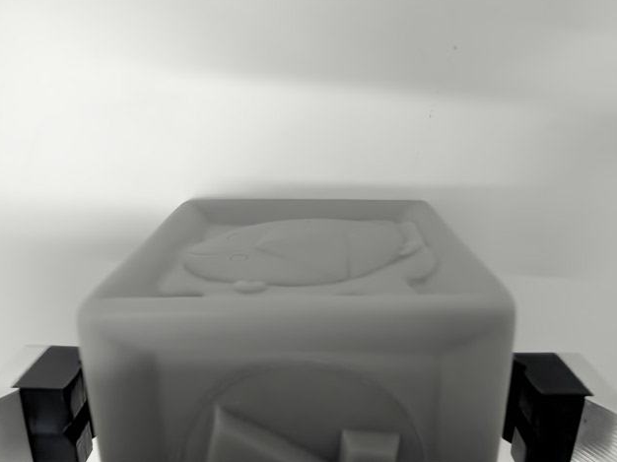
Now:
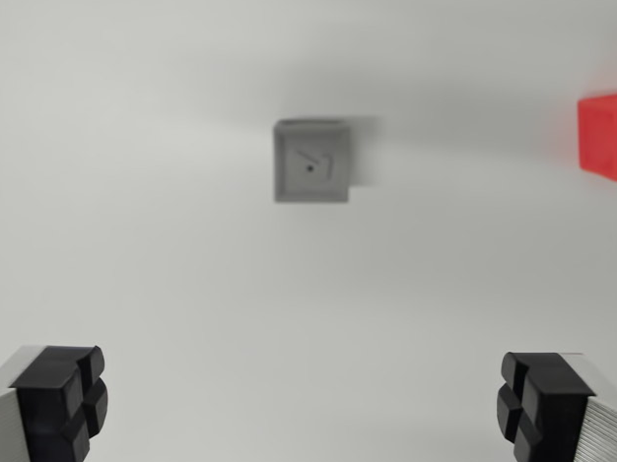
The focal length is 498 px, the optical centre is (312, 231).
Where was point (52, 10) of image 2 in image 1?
out of view
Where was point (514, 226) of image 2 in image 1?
out of view
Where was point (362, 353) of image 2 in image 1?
out of view
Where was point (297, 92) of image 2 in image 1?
[254, 101]
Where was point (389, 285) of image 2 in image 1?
out of view
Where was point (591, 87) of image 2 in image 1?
out of view
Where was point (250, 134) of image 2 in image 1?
[97, 248]
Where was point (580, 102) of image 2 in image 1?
out of view
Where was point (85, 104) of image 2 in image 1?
out of view
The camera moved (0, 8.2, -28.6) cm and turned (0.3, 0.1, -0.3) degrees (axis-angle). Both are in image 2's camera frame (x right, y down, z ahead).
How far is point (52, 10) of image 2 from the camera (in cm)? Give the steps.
Same point in image 1: out of view, so can't triangulate
Estimated depth ≈ 37.7 cm
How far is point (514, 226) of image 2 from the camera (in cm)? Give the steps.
Same point in image 1: out of view, so can't triangulate
Estimated depth ≈ 41.9 cm
